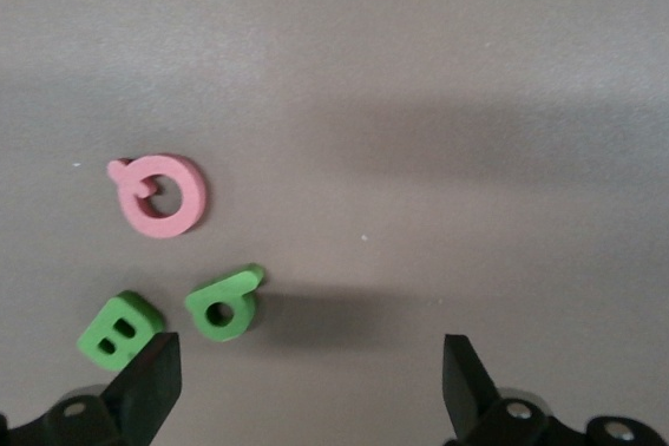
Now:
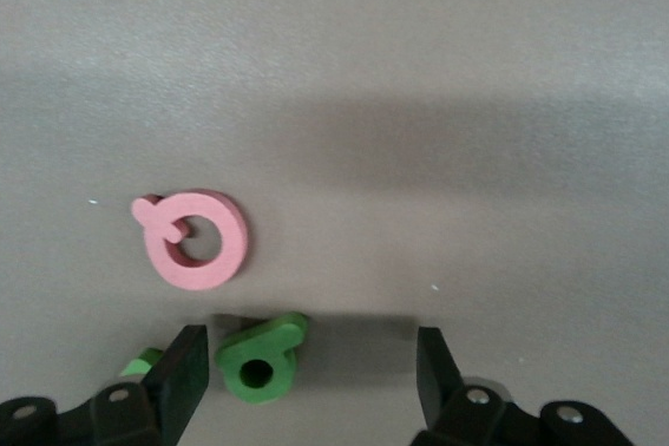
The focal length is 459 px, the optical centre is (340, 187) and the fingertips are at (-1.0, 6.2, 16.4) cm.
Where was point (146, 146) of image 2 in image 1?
[120, 117]
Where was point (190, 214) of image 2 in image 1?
[156, 173]
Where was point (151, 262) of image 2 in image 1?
[124, 214]
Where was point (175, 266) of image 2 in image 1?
[144, 217]
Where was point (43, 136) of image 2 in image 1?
[34, 109]
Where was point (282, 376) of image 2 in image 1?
[242, 317]
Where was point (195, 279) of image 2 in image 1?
[161, 228]
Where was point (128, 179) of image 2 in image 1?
[106, 145]
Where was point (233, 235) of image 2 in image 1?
[191, 191]
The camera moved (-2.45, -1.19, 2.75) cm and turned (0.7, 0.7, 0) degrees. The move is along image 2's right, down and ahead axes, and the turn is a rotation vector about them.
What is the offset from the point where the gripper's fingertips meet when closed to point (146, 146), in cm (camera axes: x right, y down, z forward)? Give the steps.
Same point in image 1: (120, 117)
Lens distortion: small
Corrected for the turn = (120, 117) rotated by (-0.7, -0.7, 0) degrees = (113, 122)
Shift in x = 113 - 146 = -33 px
Pixels from centre = 113 - 340 = -227 px
Depth = (focal length × move right - pixels from centre × move ahead) / shift = (459 × (-2.45) - (-227) × 2.75) / (-33) = (-1124.55 - (-624.25)) / (-33) = -500.3 / (-33) = 15.2 cm
Right of the camera = (x - centre x) × depth / focal length = (146 - 340) × 15.2 / 459 = -6.4 cm
Down from the camera = (y - centre y) × depth / focal length = (146 - 187) × 15.2 / 459 = -1.4 cm
Offset = (right, down, depth) - fingertips = (-6.4, -1.4, 15.2) - (-1.0, 6.2, 16.4) = (-5.4, -7.6, -1.2) cm
Between the fingers? no
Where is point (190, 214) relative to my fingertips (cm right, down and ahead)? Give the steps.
Same point in image 1: (156, 173)
Lens distortion: small
Corrected for the turn = (156, 173) rotated by (-0.7, -0.7, 0) degrees = (150, 179)
Shift in x = 150 - 190 = -40 px
Pixels from centre = 150 - 340 = -190 px
Depth = (focal length × move right - pixels from centre × move ahead) / shift = (459 × (-2.45) - (-190) × 2.75) / (-40) = (-1124.55 - (-522.5)) / (-40) = -602.05 / (-40) = 15.1 cm
Right of the camera = (x - centre x) × depth / focal length = (190 - 340) × 15.1 / 459 = -4.9 cm
Down from the camera = (y - centre y) × depth / focal length = (214 - 187) × 15.1 / 459 = 0.9 cm
Offset = (right, down, depth) - fingertips = (-4.9, 0.9, 15.1) - (-1.0, 6.2, 16.4) = (-3.9, -5.3, -1.3) cm
Between the fingers? no
